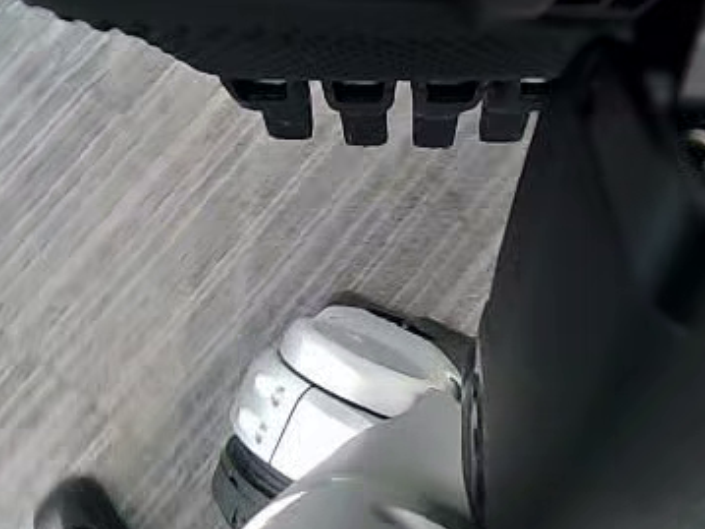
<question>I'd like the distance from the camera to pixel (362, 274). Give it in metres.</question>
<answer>around 0.607 m</answer>
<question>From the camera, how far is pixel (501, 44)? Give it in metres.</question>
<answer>around 0.059 m</answer>
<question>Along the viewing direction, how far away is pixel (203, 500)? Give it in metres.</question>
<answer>around 0.600 m</answer>
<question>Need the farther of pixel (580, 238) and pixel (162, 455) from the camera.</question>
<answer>pixel (162, 455)</answer>
